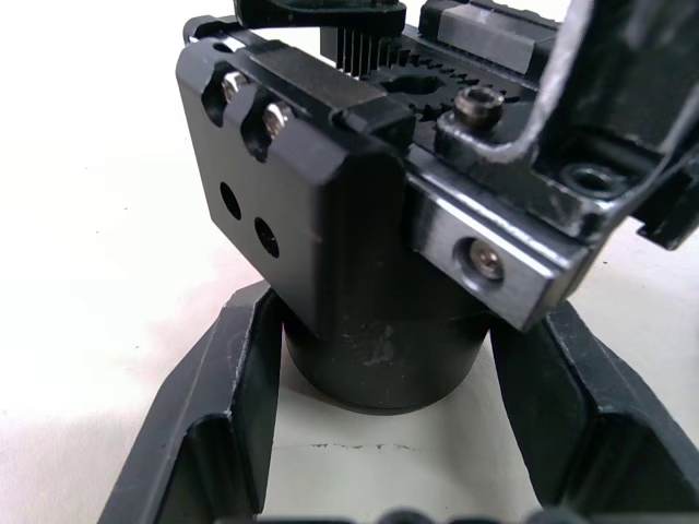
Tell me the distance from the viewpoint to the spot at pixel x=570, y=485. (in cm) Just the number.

6.2

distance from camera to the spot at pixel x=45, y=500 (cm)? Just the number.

7.3

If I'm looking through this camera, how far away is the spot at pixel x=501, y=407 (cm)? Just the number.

9.1

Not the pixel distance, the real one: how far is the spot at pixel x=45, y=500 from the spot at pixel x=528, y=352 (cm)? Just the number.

8.6

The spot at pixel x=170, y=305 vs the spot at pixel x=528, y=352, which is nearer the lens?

spot at pixel x=528, y=352

